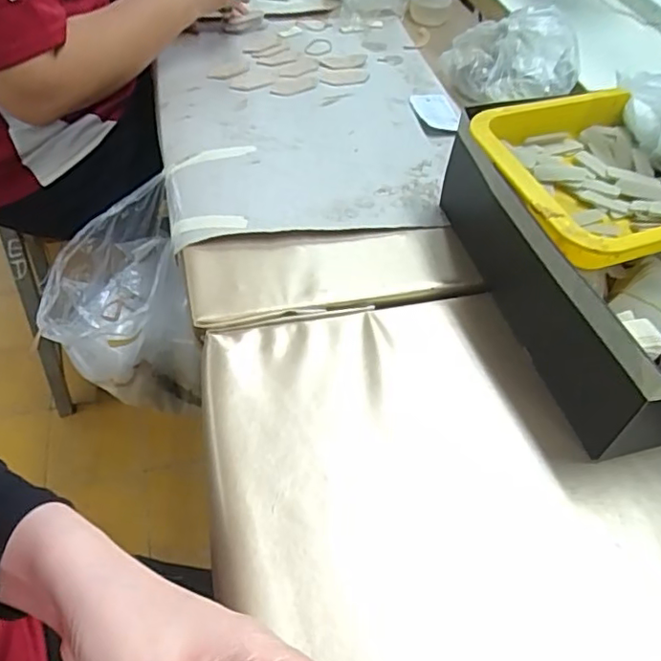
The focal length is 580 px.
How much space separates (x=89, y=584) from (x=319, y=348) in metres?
0.300

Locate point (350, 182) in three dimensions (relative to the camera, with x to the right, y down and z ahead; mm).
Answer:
(22, -162, 638)

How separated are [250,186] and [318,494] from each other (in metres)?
0.353

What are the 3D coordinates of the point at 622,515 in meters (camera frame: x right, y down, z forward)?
(0.213, 0.135, 0.413)

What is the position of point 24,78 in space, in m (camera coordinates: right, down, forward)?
(-0.340, -0.279, 0.655)

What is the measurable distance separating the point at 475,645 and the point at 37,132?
2.646 feet

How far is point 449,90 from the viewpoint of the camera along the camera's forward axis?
2.560 feet

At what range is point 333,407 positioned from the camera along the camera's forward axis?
0.473 meters

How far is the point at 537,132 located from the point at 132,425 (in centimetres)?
106.6

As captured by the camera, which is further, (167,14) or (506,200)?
(167,14)

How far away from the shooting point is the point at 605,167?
1.732 feet

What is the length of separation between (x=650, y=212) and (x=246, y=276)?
0.358 metres

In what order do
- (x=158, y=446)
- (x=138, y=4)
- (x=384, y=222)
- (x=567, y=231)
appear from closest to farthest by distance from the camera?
1. (x=567, y=231)
2. (x=384, y=222)
3. (x=138, y=4)
4. (x=158, y=446)

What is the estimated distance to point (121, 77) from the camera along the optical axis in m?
0.712

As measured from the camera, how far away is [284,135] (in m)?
0.695

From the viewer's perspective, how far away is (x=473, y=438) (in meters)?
0.451

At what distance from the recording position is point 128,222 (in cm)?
68.7

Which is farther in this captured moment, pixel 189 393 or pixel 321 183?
pixel 189 393

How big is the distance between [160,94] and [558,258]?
0.562m

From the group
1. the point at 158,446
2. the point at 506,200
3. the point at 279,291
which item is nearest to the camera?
the point at 506,200

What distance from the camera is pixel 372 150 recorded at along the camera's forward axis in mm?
685

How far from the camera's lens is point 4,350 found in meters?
1.387

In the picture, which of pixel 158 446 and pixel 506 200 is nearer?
pixel 506 200
